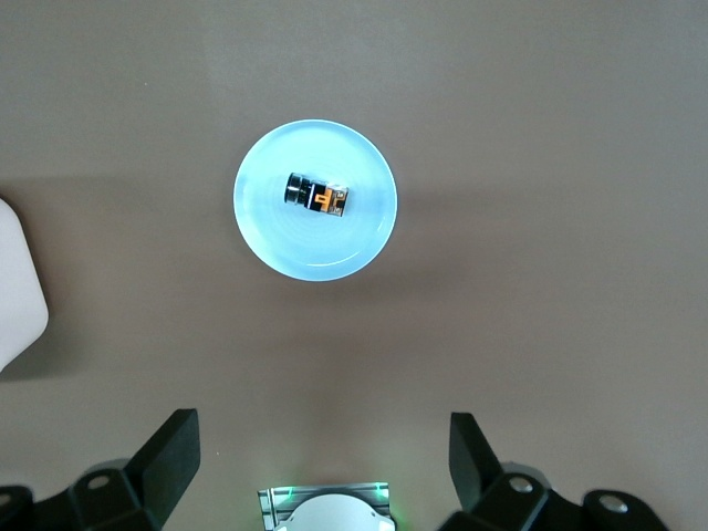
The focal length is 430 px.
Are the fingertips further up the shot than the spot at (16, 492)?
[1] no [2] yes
2
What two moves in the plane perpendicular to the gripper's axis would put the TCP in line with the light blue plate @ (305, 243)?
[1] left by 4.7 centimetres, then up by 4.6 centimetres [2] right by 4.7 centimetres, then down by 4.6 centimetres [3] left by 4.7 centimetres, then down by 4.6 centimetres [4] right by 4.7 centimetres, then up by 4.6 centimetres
1
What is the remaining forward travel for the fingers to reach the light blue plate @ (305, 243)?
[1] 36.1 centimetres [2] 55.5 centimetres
1
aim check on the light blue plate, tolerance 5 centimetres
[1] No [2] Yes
1
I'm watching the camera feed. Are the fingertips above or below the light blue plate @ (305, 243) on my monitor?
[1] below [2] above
1
